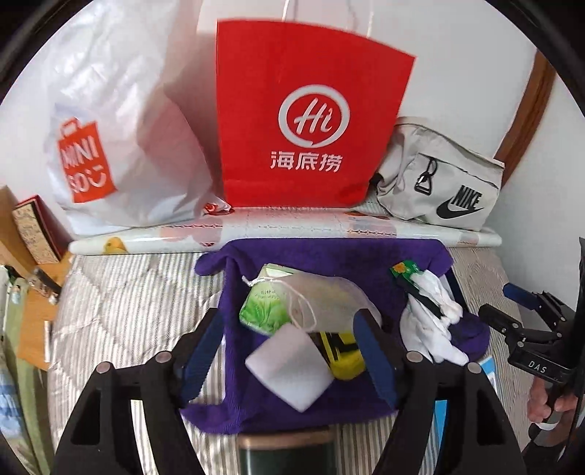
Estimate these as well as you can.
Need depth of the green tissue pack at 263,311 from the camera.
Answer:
8.8 in.
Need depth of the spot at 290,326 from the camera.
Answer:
6.9 in.
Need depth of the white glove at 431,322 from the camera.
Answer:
8.6 in.
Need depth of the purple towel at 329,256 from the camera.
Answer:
11.4 in.
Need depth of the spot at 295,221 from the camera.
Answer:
11.4 in.
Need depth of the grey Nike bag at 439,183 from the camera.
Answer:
11.8 in.
